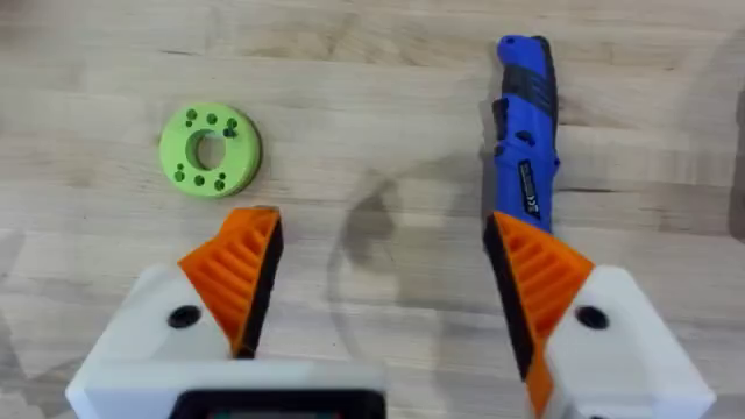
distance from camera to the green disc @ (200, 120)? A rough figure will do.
roughly 15 in

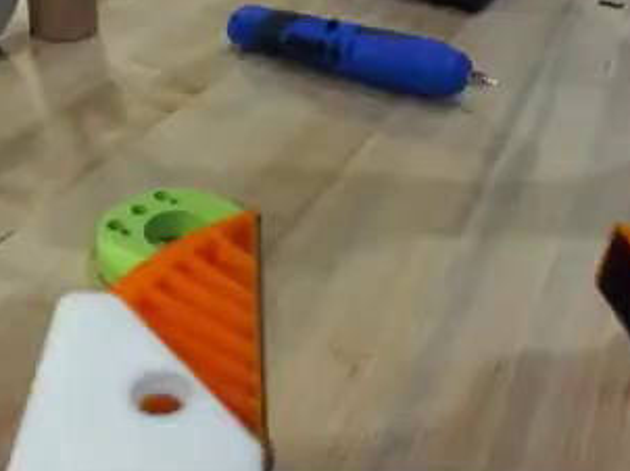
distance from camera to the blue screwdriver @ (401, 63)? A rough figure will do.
roughly 24 in

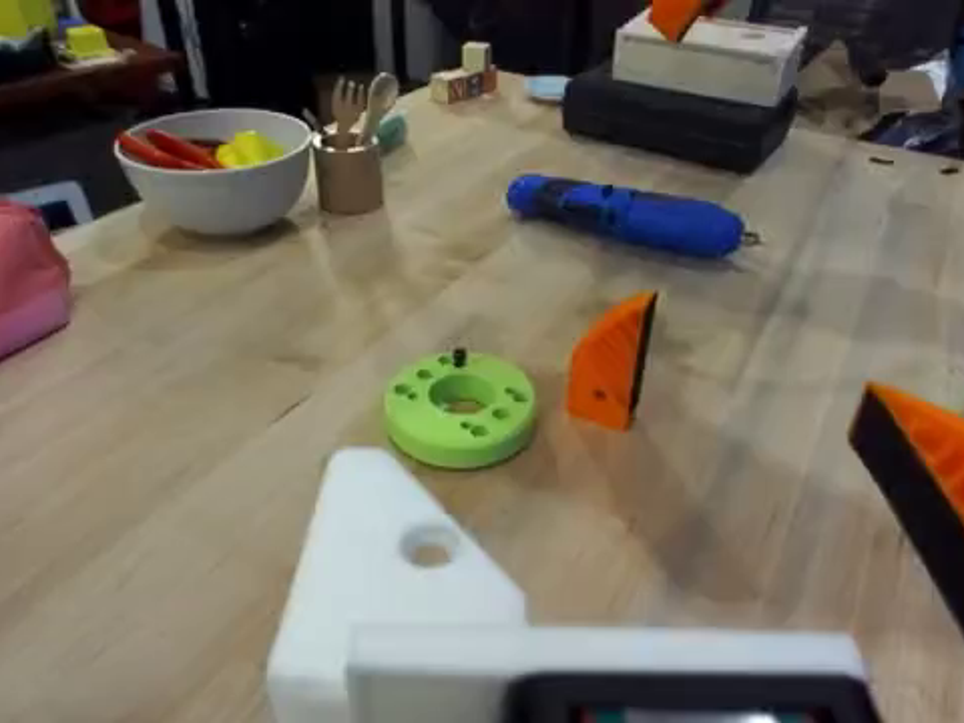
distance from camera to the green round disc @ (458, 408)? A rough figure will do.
roughly 17 in

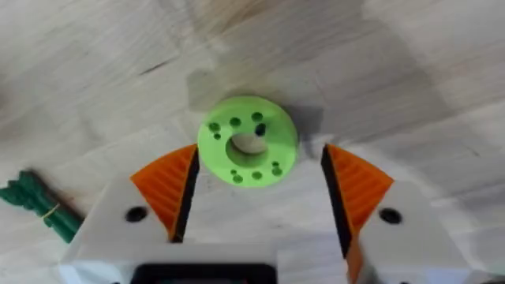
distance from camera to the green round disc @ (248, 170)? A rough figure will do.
roughly 10 in

